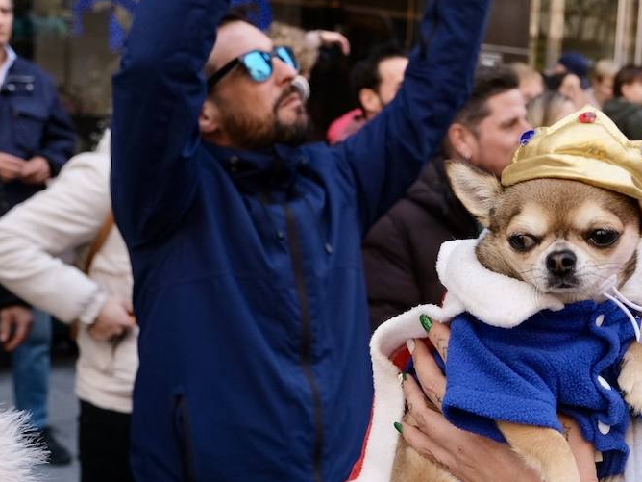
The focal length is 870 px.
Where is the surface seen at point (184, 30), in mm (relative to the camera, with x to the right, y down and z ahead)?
(-342, -534, 2250)

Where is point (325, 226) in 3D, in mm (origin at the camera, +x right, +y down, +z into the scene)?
(17, -46, 2756)

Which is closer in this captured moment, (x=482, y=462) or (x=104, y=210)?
(x=482, y=462)

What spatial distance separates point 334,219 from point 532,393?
1474 mm

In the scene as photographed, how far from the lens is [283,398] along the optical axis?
8.35 ft

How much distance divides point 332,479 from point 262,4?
19.0 ft

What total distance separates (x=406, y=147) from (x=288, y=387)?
0.95 meters

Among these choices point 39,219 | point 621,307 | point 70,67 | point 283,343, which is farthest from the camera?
point 70,67

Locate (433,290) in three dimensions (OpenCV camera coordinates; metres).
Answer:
(0.47, 0.20, 3.57)

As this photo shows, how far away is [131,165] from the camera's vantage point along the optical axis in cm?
236

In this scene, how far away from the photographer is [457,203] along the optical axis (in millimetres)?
3559

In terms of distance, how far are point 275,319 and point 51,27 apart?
531 cm

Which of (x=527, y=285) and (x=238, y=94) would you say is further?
(x=238, y=94)

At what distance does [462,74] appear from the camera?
302cm

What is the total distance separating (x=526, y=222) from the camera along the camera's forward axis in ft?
4.84

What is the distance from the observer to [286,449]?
8.31 feet

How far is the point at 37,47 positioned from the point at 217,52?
475 cm

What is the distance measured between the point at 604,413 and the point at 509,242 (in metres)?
0.33

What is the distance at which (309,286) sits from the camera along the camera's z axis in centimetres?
261

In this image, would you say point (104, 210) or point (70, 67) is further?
point (70, 67)

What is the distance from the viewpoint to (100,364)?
3.69 metres

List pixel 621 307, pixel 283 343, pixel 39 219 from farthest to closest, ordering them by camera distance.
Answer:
pixel 39 219 > pixel 283 343 > pixel 621 307

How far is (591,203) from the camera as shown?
143 centimetres
